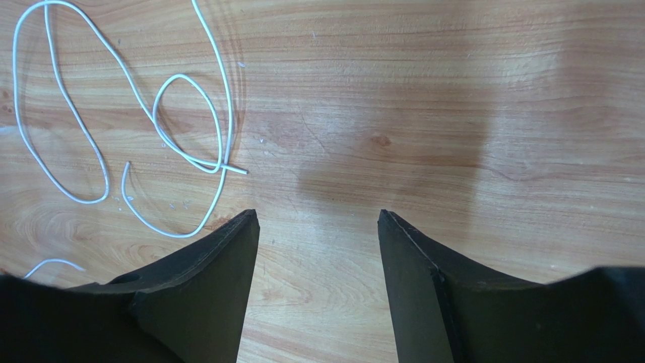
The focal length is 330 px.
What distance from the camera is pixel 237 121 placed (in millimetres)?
178

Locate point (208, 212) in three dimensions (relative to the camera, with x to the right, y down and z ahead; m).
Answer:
(-0.067, 0.019, 0.199)

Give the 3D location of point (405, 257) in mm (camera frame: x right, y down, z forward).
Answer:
(26, 23, 98)

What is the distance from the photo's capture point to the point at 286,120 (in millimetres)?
168

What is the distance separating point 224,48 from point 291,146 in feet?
0.204

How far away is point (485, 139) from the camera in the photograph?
0.457ft

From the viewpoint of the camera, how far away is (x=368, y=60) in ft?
0.483

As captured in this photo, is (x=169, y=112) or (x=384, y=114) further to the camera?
(x=169, y=112)

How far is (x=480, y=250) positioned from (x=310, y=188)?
0.290 feet

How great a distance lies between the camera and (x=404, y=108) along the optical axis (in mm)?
147

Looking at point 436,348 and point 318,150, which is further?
point 318,150

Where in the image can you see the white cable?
(231,123)

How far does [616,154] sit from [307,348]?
0.610ft

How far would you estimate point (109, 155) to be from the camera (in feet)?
0.714

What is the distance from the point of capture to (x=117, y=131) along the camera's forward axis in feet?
0.688

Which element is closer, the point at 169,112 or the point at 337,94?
the point at 337,94

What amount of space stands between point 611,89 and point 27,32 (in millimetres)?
323

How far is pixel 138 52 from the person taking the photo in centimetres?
18.8
